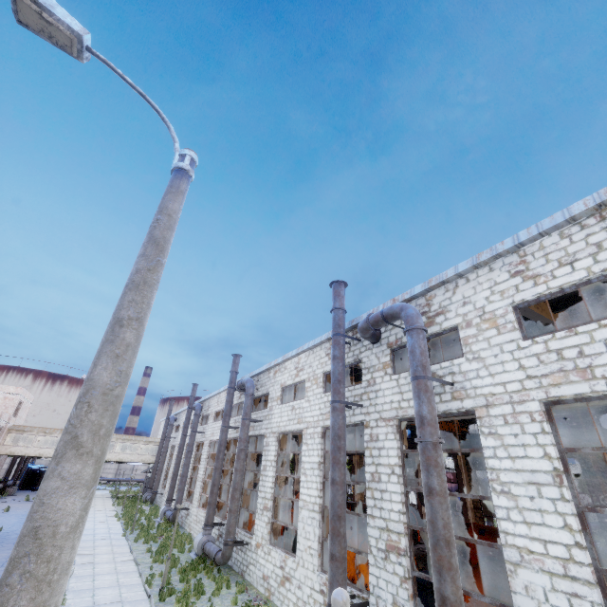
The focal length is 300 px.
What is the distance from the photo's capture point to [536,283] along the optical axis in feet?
26.0

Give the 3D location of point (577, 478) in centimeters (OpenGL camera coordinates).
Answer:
(3496, -2236, -3878)

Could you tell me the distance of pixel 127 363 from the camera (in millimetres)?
2791

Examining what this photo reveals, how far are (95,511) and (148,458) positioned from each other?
615 inches

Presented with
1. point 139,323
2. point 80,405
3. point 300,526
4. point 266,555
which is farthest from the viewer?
point 266,555

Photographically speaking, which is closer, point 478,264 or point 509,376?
point 509,376

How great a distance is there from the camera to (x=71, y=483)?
2.26 metres

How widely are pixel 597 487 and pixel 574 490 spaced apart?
18193mm

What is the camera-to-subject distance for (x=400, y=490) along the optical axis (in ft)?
31.3

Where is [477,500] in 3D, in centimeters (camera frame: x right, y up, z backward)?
(1378, -1558, -2403)

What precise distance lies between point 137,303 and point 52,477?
1.51 metres

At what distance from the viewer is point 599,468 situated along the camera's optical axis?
1878cm

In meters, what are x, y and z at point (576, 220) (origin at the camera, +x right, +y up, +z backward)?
(6.76, 2.06, -7.52)

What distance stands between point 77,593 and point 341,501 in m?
12.6

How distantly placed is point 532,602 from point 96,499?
166 feet

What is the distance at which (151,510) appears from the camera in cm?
3128

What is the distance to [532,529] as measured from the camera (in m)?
6.54

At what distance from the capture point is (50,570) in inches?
80.7

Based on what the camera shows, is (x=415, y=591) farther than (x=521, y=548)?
Yes

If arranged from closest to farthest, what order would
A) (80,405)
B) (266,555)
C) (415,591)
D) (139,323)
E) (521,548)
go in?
(80,405) → (139,323) → (521,548) → (415,591) → (266,555)

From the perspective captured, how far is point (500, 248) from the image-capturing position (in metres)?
8.79

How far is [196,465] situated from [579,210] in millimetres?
32962

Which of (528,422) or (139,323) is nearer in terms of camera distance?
(139,323)
